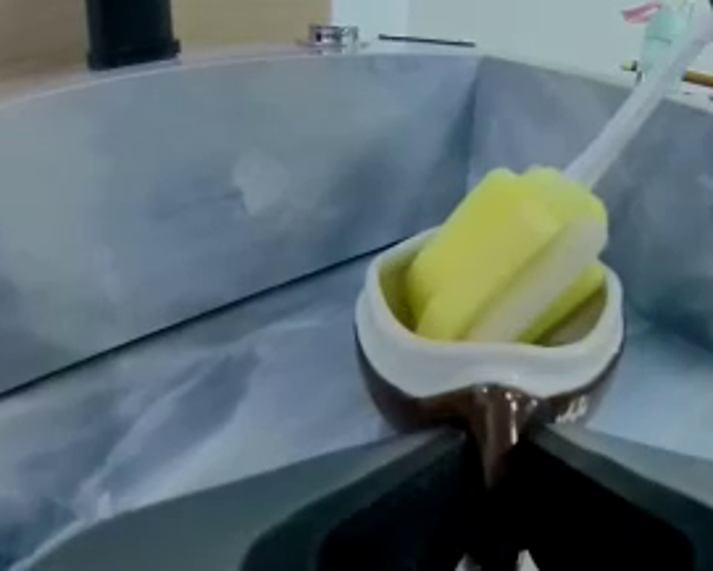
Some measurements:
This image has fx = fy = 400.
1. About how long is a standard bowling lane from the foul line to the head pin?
About 18 metres (60 feet)
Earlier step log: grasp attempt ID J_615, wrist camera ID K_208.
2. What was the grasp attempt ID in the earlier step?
The grasp attempt ID was J_615.
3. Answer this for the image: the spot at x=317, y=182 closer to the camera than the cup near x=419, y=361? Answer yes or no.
no
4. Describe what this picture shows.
A gripper holds a brown and white cup with a yellow sponge on a white handle inside it, in front of a grey marbled surface.
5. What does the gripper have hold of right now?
It is holding a brown and white cup by its handle.
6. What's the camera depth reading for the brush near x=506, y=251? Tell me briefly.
Roughly 11.8 cm.
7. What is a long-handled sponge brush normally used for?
It is used for scrubbing the inside of cups and bottles.
